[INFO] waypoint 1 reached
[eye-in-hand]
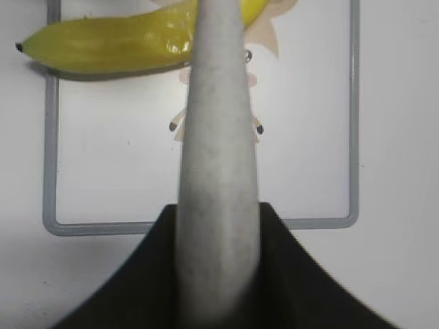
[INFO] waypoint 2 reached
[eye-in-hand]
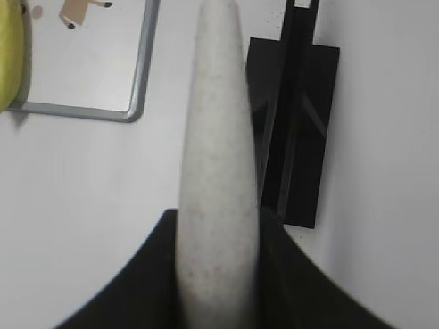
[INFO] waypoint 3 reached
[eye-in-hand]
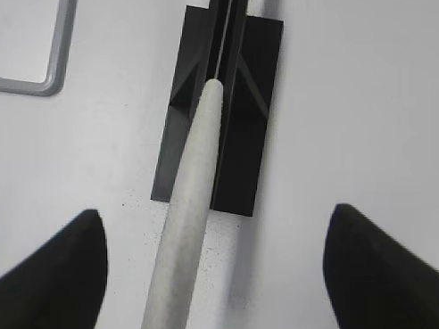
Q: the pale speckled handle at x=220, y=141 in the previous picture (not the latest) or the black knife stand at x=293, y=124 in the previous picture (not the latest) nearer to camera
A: pale speckled handle
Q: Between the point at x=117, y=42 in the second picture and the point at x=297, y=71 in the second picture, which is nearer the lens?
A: point at x=297, y=71 in the second picture
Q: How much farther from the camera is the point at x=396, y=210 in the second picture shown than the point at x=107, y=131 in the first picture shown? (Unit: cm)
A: 6.7
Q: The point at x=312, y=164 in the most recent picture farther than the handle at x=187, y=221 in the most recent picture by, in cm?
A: 14.8
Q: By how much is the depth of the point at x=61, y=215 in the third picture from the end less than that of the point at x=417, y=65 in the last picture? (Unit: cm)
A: 5.7
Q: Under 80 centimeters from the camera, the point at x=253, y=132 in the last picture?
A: yes
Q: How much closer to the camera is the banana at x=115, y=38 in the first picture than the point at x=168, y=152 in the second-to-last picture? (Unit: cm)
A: 12.4
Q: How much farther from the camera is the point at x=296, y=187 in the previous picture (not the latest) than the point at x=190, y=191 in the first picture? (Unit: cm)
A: 26.8
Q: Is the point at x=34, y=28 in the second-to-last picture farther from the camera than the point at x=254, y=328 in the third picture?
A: yes
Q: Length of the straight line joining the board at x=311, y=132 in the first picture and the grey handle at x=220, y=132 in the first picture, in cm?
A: 23.1
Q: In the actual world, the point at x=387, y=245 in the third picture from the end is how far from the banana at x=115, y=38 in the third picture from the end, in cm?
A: 24.4
